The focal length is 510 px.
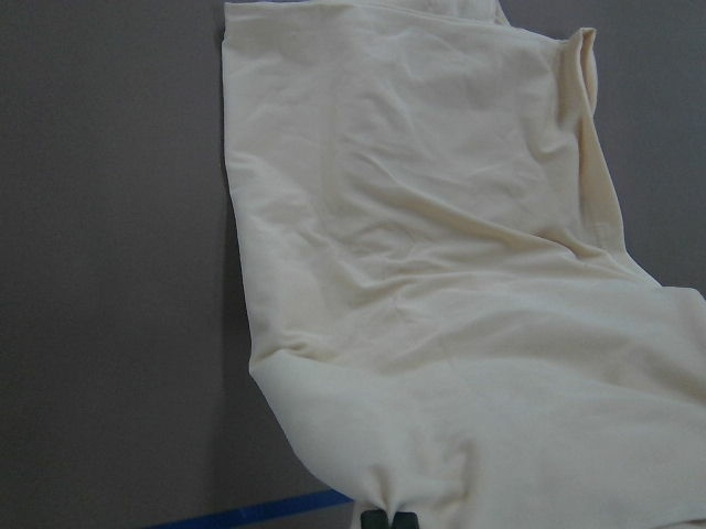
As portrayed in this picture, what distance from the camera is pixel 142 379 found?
0.920 feet

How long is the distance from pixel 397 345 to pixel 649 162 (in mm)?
234

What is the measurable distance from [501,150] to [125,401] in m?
0.282

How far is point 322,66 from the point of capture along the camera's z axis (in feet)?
1.062

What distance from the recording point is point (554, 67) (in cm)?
35.8

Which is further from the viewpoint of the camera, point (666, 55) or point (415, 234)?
point (666, 55)

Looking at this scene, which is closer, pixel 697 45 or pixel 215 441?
pixel 215 441

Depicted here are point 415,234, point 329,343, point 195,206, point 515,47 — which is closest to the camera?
point 329,343

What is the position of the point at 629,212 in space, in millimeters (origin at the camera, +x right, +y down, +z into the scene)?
(190, -38, 353)

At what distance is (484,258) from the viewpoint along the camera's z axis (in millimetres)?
335

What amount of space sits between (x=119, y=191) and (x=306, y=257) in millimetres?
112

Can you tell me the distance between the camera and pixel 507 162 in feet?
1.151

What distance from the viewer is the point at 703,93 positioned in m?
0.374

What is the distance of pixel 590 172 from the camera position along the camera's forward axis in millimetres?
353

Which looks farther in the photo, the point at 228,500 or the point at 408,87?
the point at 408,87

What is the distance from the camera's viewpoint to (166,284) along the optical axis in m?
0.289

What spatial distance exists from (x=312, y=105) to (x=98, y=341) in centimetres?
18.5

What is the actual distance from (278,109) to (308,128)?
0.021 m

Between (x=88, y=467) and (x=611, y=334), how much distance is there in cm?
28.9

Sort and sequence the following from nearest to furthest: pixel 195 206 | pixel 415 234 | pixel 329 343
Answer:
1. pixel 329 343
2. pixel 195 206
3. pixel 415 234

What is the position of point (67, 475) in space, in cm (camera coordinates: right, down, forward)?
(-15.0, 10.9, 26.7)

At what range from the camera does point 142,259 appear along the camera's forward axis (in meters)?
0.288

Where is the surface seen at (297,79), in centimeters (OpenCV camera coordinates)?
(-3.5, -11.7, 31.9)
